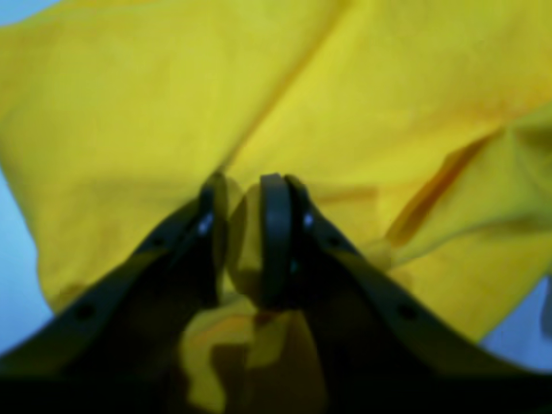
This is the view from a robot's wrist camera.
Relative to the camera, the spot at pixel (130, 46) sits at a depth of 0.115 m.
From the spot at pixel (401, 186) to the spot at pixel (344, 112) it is 0.039 m.
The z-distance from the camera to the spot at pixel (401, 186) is 0.137 m.
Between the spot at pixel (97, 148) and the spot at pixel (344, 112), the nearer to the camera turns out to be the spot at pixel (97, 148).
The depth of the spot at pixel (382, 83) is 0.135 m.
